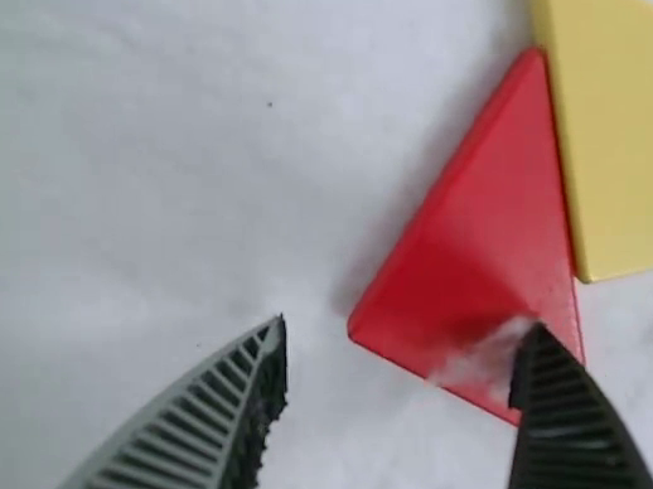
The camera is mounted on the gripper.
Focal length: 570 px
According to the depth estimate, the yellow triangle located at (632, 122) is 10.1 cm from the camera.
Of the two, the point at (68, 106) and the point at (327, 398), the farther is the point at (327, 398).
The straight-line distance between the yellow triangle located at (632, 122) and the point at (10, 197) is 11.5 cm.
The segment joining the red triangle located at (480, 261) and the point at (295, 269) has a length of 3.6 cm.
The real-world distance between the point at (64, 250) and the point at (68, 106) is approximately 2.9 cm.
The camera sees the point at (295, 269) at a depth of 11.6 cm.
